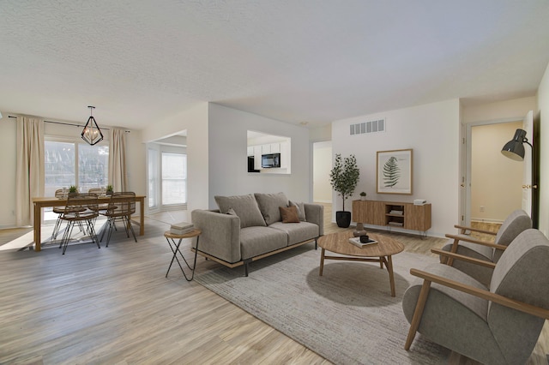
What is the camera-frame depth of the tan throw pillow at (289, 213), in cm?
398.1
